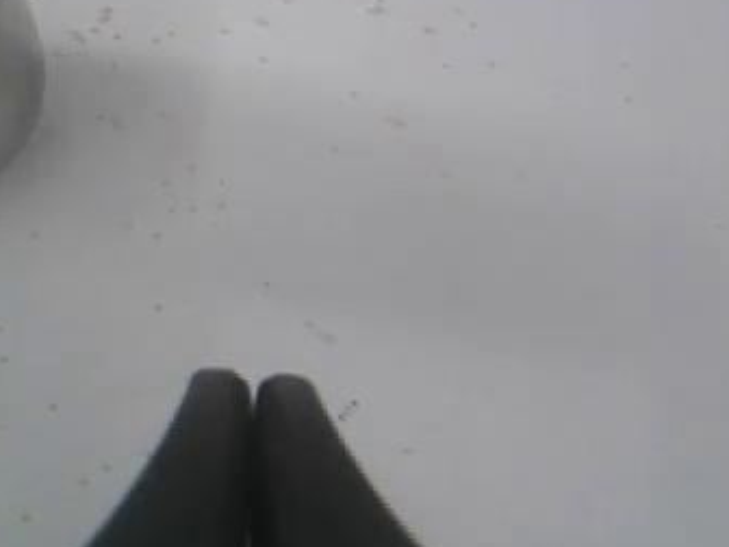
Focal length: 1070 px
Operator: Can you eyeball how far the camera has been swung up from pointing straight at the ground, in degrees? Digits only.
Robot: 23
